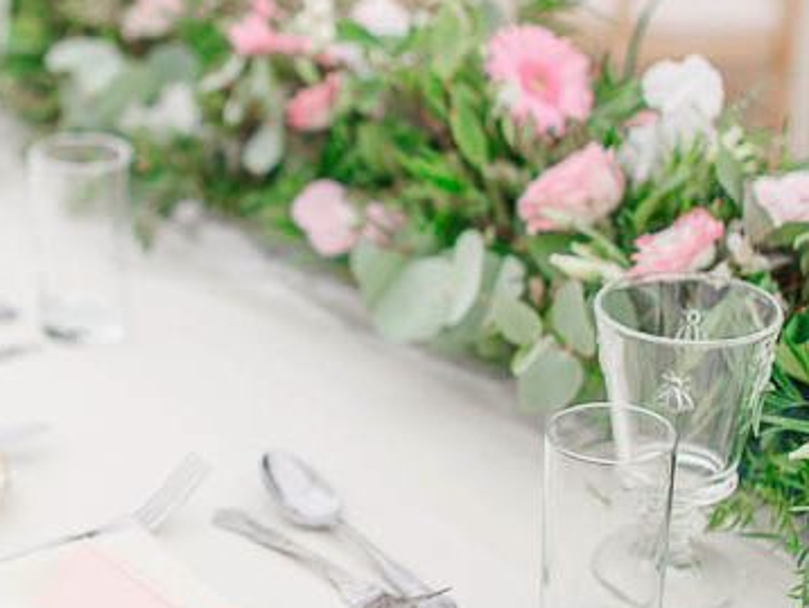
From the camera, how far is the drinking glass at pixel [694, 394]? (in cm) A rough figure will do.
It's roughly 150 centimeters from the lens.
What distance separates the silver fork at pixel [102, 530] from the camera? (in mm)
Its depth is about 1585 millimeters.
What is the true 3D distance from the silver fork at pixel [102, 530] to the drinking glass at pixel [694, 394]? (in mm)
317 millimeters
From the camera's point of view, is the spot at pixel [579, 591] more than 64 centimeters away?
Yes.
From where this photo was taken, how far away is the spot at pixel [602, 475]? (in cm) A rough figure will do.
The spot at pixel [602, 475] sits about 143 centimeters away.
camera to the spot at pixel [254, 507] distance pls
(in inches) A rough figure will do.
I'd say 64 inches.
